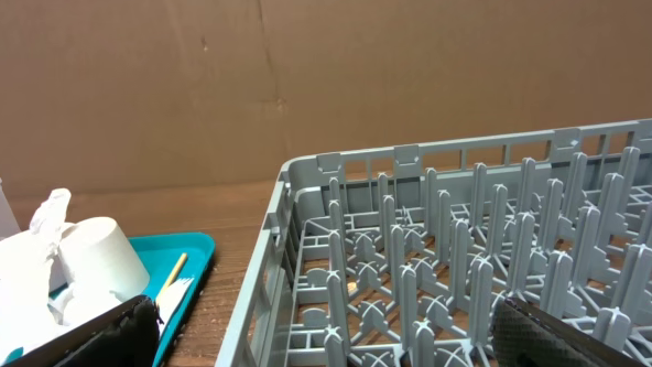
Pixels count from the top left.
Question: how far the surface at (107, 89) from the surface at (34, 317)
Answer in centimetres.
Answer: about 41.1 cm

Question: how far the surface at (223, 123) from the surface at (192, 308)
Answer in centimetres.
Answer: about 33.6 cm

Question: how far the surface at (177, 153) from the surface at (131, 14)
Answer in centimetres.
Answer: about 23.2 cm

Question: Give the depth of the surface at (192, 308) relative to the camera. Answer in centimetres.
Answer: about 37.6 cm

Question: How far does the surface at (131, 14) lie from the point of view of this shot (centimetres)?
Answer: about 54.7 cm

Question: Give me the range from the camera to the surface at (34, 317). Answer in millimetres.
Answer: about 328 mm

